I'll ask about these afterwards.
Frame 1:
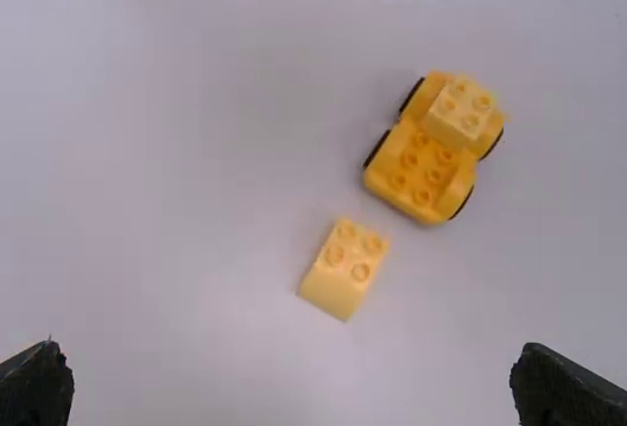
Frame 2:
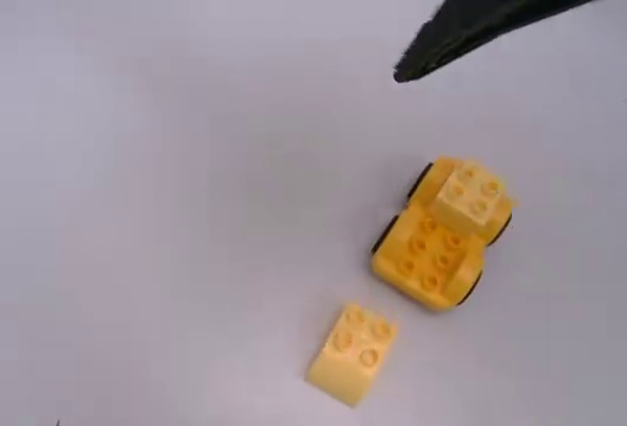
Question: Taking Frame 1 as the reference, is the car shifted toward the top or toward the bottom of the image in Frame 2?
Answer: toward the bottom

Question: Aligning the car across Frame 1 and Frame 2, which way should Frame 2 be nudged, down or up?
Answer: up

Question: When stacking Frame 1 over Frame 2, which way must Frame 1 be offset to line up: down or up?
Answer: down

